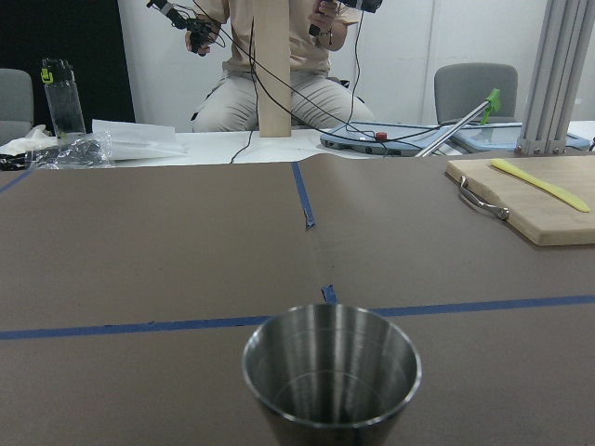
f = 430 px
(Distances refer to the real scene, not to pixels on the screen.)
Calculate the distance from the spot at (257,308) to the spot at (398,411). A rough figure will do. Write numbers in words.
Two hundred twenty-nine millimetres.
Looking at this photo, is the spot at (230,193) or the spot at (270,20) farther from where the picture was taken?
The spot at (270,20).
In terms of depth, which comes first from the camera: the spot at (257,308) or the spot at (316,315)?
The spot at (316,315).
Distance from camera: which is greater, the spot at (439,60) or the spot at (321,150)?
The spot at (439,60).
Compute the depth of the spot at (398,411) in camera coordinates. A rough figure will do. Write numbers in words.
One hundred twelve millimetres.
